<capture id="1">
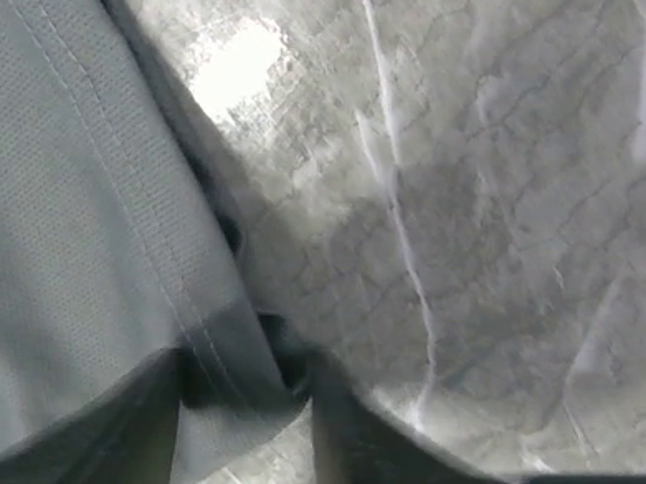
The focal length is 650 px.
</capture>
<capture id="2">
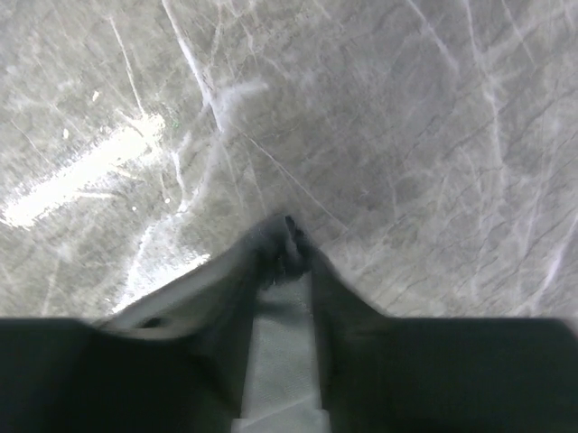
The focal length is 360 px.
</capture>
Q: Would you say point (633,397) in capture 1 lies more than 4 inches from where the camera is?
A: yes
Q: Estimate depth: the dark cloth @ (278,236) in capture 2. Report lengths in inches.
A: 5.9
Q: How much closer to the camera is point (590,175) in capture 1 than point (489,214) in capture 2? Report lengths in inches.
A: 1.5
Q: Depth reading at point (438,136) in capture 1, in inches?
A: 4.9
